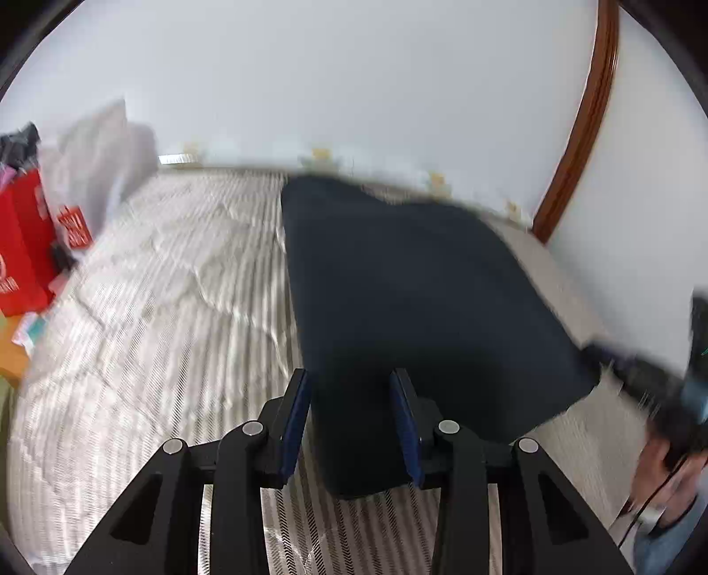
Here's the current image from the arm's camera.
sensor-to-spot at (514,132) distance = 40.5cm
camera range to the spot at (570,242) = 52.2cm
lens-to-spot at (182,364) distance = 13.9cm
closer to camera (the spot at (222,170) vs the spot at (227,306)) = the spot at (227,306)
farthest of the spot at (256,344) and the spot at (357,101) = the spot at (357,101)
